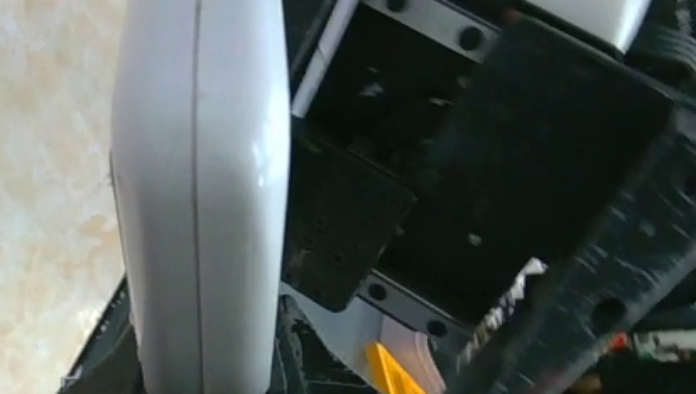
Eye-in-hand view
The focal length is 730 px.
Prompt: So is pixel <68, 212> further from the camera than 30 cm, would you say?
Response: Yes

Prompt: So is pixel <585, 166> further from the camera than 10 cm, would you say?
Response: Yes

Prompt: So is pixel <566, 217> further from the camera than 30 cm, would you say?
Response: No

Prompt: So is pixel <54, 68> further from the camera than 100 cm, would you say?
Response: No

